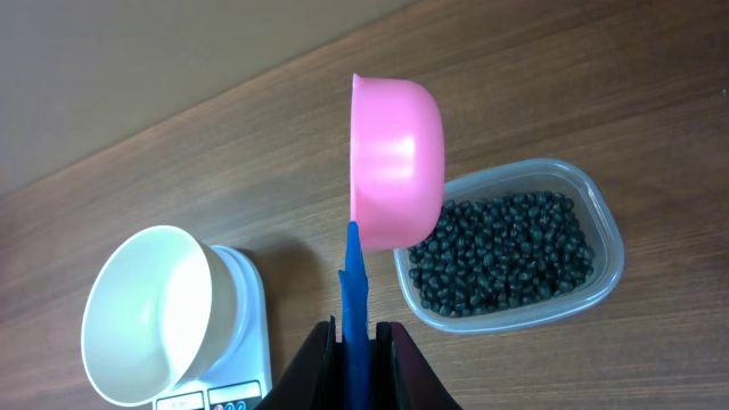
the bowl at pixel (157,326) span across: 167 mm.
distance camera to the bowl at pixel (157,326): 420 mm.
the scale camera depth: 382 mm.
